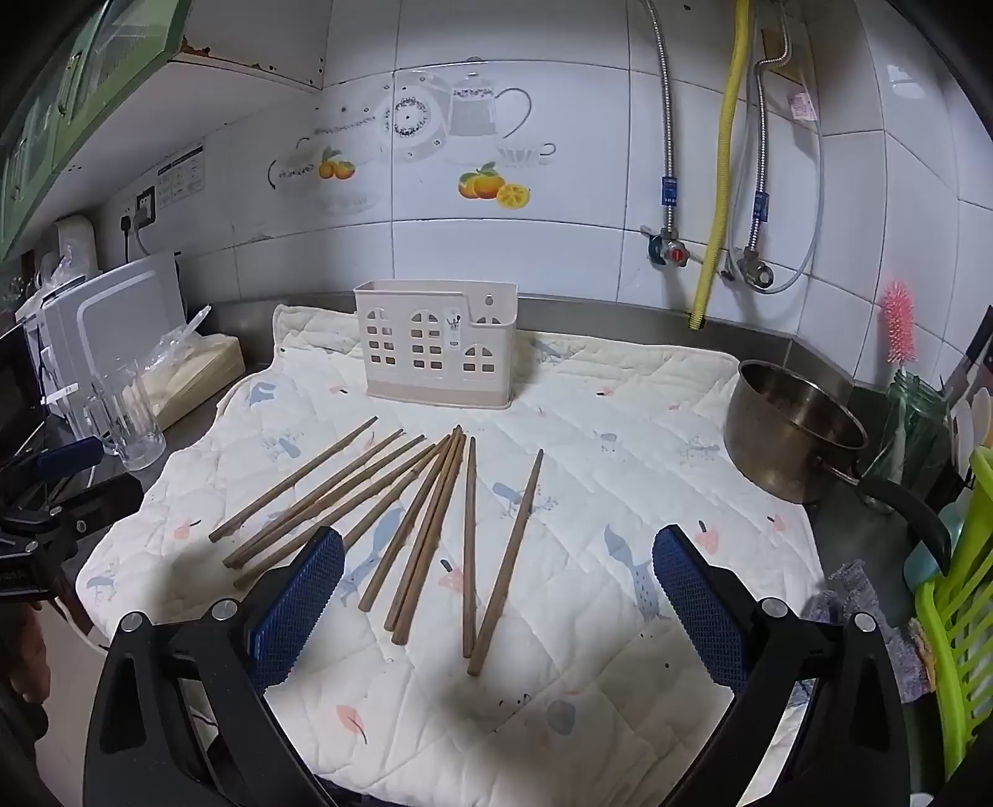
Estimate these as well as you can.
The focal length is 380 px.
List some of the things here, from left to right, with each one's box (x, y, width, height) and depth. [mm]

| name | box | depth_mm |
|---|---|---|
| brown wooden chopstick | [223, 429, 200, 140] | 312 |
| brown wooden chopstick | [235, 444, 203, 144] | 372 |
| beige plastic basket | [354, 281, 164, 127] | 426 |
| brown wooden chopstick | [358, 435, 93, 178] | 246 |
| brown wooden chopstick | [392, 434, 74, 211] | 212 |
| brown wooden chopstick | [462, 436, 15, 223] | 231 |
| brown wooden chopstick | [467, 449, 77, 227] | 232 |
| metal saucepan | [724, 360, 227, 213] | 289 |

